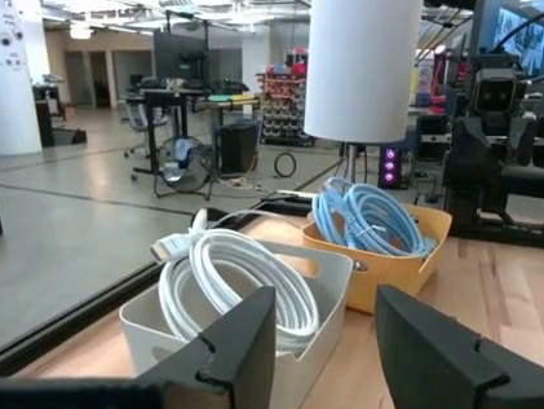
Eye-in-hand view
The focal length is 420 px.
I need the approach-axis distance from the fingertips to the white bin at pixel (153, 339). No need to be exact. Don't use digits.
one hundred thirty-nine millimetres
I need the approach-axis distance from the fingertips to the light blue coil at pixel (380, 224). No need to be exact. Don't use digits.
three hundred sixty-four millimetres
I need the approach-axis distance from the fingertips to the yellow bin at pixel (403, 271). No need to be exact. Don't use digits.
two hundred seventy-six millimetres
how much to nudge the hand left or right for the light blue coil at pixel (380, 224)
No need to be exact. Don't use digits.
right: ninety-six millimetres
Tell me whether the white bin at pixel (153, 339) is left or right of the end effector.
left
